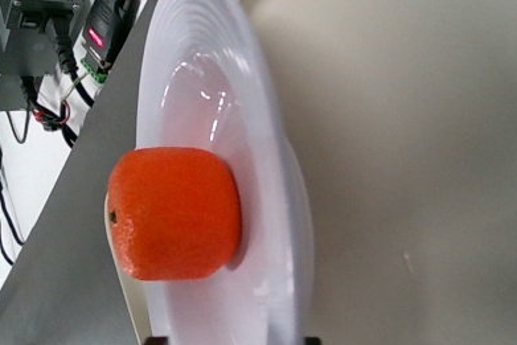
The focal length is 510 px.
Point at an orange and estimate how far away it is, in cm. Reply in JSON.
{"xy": [175, 206], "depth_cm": 20.4}
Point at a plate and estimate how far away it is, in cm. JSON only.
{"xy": [230, 323], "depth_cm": 23.7}
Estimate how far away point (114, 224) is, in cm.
21.3
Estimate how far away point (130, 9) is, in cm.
35.6
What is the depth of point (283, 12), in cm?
22.6
